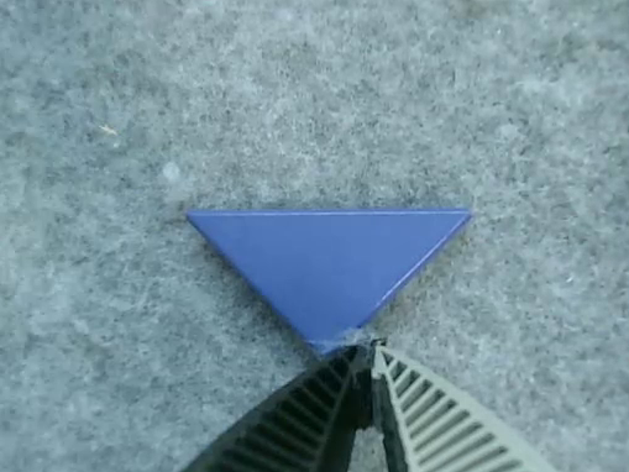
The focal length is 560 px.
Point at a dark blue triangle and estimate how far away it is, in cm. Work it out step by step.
Location: (330, 261)
Endpoints: (329, 210), (330, 350)
Apparent size = √((330 − 329)² + (350 − 210)²) = 140 px
Real size ≈ 3.1 cm
Distance from the camera = focal length × real size ÷ apparent size = 560 × 3.1 ÷ 140 = 12.4 cm
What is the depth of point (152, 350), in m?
0.13
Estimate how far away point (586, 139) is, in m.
0.13
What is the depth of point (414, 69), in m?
0.13
